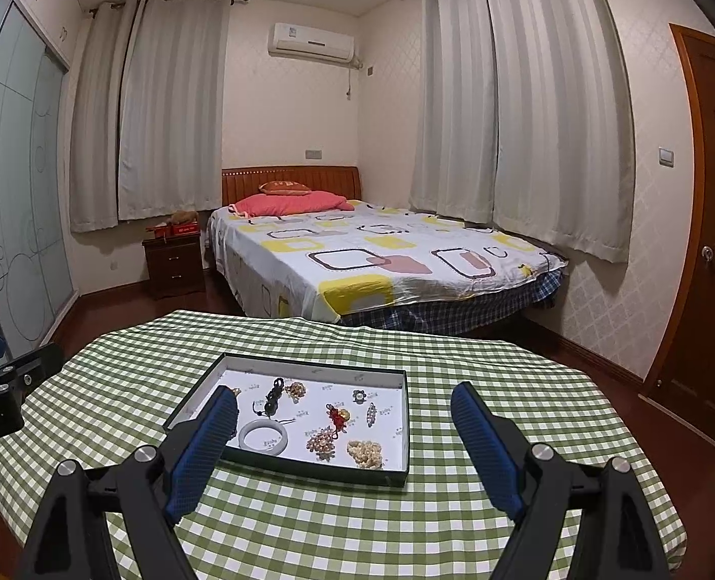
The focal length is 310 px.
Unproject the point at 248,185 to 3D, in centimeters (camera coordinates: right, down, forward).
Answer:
(-93.7, -92.4, 249.2)

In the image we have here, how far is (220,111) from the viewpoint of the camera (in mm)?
2076

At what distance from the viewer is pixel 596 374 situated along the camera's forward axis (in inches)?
50.40

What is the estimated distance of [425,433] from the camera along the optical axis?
0.409 m

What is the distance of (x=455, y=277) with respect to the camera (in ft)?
3.393

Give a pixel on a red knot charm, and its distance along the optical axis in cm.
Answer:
(337, 414), 43.6 cm

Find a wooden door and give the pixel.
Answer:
[713,244]

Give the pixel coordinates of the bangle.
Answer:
[265,435]

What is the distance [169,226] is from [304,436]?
225.1 cm

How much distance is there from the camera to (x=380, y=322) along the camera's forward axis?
86.8 centimetres

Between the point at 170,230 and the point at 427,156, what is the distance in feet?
6.591

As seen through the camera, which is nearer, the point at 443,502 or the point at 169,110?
the point at 443,502

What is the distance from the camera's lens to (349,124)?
2.889 m

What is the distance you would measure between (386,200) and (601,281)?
1979 mm

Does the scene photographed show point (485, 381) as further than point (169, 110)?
No

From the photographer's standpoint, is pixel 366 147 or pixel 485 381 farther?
pixel 366 147

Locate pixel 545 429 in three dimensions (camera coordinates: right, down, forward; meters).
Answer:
(0.306, 0.217, 0.398)

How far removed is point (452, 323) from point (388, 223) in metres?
0.951

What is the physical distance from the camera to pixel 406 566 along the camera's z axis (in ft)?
0.711

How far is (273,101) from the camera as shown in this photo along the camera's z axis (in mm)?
2417
